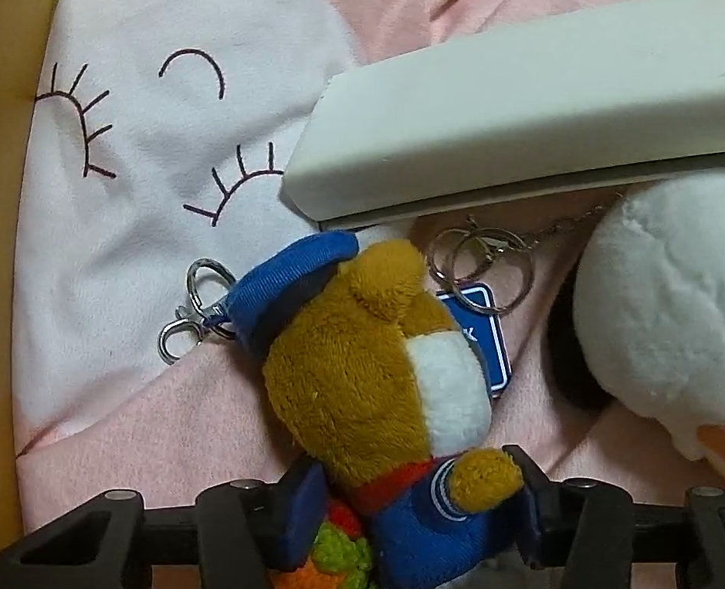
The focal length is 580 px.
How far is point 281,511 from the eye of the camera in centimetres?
10.2

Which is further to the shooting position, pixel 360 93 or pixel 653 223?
pixel 360 93

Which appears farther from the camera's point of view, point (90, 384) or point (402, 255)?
point (90, 384)

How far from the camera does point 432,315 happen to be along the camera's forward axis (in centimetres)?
13.2

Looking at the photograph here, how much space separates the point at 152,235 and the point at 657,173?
0.156 m

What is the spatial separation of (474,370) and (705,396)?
0.065 metres

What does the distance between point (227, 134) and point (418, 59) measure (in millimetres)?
72

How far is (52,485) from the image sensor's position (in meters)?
0.152

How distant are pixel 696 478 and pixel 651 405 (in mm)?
37

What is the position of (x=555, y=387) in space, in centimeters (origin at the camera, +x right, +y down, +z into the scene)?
(6.4, 3.1, 18.3)

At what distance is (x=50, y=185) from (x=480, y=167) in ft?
0.464

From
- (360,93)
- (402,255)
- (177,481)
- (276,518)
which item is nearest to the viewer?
(276,518)

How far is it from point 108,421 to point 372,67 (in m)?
0.154

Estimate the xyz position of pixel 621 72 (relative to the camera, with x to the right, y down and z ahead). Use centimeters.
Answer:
(7.0, -6.2, 13.9)

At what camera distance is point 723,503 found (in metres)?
0.078

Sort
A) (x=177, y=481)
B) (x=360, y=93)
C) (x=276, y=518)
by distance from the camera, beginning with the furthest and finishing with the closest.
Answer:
(x=360, y=93) > (x=177, y=481) > (x=276, y=518)

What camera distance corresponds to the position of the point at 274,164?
202 mm

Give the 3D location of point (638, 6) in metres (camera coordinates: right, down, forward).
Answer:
(0.085, -0.094, 0.152)

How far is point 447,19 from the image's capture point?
225 millimetres

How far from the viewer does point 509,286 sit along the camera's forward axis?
0.198 m

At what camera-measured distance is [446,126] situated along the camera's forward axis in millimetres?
166

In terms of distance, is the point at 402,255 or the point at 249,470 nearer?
the point at 402,255

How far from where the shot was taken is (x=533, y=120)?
0.153m
